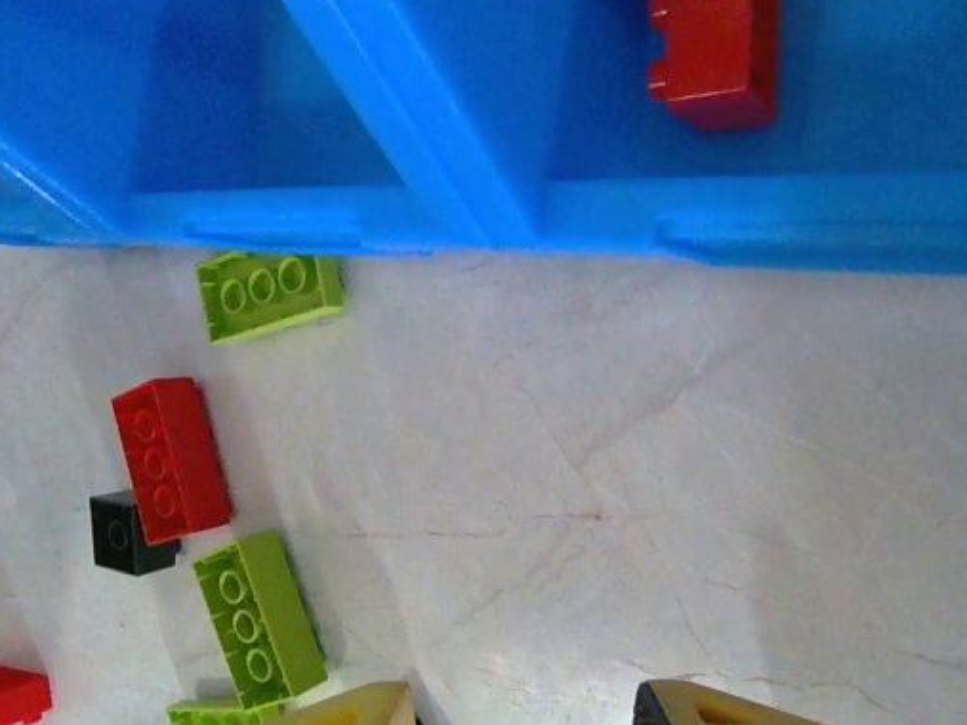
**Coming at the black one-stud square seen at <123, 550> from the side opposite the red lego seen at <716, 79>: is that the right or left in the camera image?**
left

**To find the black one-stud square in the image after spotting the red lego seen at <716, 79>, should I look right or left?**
left

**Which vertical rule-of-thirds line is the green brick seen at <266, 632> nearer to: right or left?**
left

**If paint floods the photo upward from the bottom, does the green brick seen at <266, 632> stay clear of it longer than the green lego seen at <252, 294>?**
no

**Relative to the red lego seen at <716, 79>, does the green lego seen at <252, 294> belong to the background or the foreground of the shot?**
the background

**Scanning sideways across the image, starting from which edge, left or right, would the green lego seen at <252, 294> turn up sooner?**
left

